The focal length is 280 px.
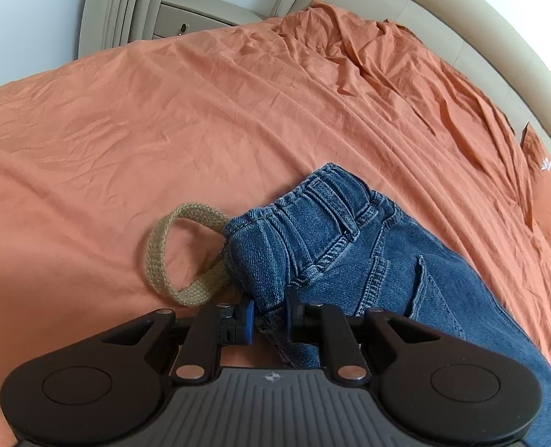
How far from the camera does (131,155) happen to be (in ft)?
0.579

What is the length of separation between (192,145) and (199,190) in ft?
0.153

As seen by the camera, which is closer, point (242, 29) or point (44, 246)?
point (44, 246)

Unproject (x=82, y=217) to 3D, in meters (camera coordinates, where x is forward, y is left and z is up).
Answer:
(0.134, 0.113, 0.004)

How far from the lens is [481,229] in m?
0.404

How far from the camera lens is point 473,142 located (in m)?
0.614

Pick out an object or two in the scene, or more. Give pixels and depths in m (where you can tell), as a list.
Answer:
- orange pillow (544, 172)
- orange bed sheet (159, 127): 0.205 m
- beige nightstand (204, 16): 0.805 m
- beige padded headboard (455, 29): 0.694 m

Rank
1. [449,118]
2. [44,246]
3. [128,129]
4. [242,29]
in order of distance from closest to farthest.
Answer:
[44,246]
[128,129]
[242,29]
[449,118]

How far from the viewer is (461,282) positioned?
0.240 metres

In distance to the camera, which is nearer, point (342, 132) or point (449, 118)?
point (342, 132)

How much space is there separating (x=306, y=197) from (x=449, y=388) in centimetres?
16.6

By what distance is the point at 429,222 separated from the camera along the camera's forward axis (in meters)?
0.307

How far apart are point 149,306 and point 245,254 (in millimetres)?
58

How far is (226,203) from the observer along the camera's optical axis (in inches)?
7.39

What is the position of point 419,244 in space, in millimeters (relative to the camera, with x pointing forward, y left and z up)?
(242, -140, -20)

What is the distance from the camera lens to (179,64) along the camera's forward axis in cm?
28.6

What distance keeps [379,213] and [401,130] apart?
338 millimetres

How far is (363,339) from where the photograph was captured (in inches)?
3.55
